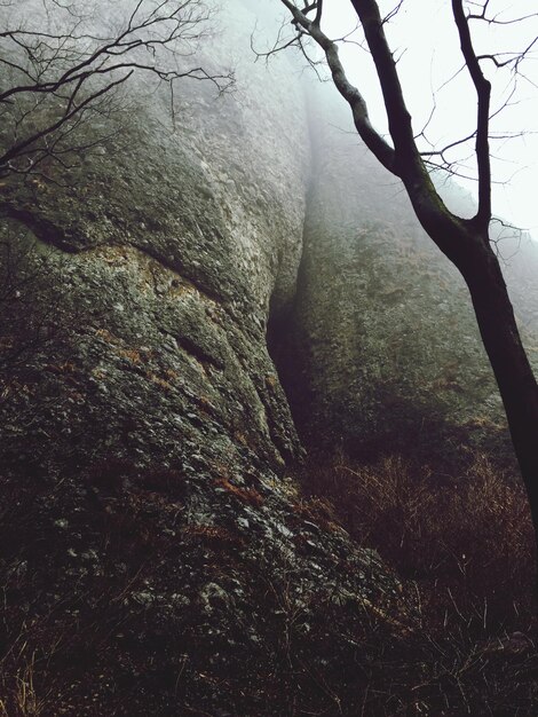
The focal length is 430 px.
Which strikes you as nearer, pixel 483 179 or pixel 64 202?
pixel 483 179

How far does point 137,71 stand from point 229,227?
6154mm

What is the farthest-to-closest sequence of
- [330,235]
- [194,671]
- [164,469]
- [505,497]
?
[330,235]
[505,497]
[164,469]
[194,671]

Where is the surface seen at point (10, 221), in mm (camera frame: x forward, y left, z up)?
(6461, 3845, 2038)

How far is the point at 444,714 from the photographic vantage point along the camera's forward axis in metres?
2.46

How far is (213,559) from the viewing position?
3.44 m

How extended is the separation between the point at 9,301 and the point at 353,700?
5306 mm

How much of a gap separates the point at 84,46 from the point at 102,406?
12346 millimetres

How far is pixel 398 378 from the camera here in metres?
9.97

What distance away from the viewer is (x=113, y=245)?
7.25 metres

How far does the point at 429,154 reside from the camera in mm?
4664

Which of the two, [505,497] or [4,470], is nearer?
[4,470]

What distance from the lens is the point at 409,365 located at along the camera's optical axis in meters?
10.2

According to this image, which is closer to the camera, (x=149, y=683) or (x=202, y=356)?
(x=149, y=683)

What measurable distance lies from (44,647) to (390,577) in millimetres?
3038

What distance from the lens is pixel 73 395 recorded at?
457cm

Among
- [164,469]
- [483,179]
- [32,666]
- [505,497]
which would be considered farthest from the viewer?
[505,497]

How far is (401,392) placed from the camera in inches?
380

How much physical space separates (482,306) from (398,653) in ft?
8.39

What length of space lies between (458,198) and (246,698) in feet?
69.5

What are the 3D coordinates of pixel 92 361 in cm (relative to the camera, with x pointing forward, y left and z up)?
(517, 211, -3)

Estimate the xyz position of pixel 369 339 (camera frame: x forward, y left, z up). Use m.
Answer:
(10.95, -2.53, 0.48)

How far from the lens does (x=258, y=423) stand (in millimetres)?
7059
